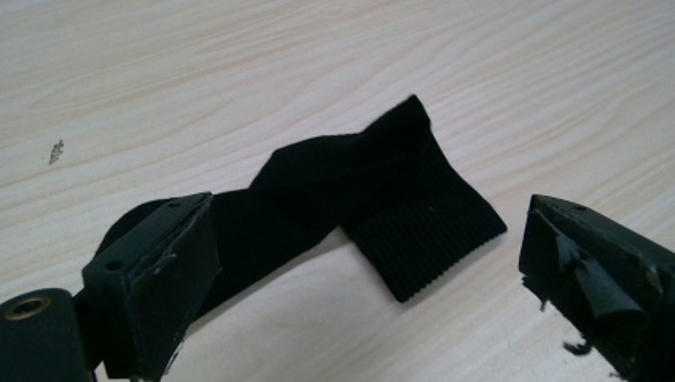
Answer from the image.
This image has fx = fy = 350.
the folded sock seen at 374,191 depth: 6.7 inches.
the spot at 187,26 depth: 9.3 inches.
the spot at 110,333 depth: 2.4 inches.
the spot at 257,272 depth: 6.4 inches.
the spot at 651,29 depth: 10.3 inches.
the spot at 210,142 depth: 7.8 inches.
